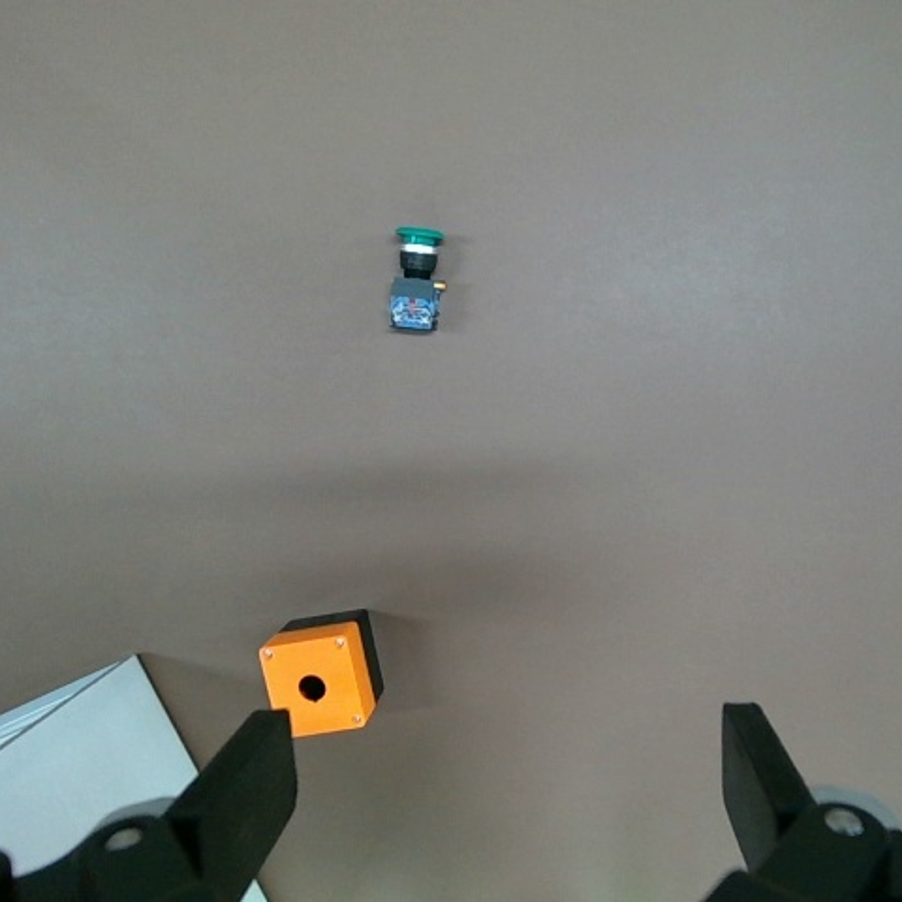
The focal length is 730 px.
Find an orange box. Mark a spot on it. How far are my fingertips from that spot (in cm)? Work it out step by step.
Where the fingertips would meet: at (509, 718), depth ≈ 16.4 cm
Orange box: at (320, 666), depth ≈ 57.6 cm
Forward = object depth - fingertip depth = 57.6 - 16.4 = 41.2 cm
Right of the fingertips ≈ -17.7 cm
Down from the fingertips ≈ 10.9 cm
Straight-line distance = sqrt(forward^2 + right^2 + down^2) = sqrt(41.2^2 + (-17.7)^2 + 10.9^2) = 46.1 cm
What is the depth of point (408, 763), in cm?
65.7
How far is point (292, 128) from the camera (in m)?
0.581
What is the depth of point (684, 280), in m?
0.591
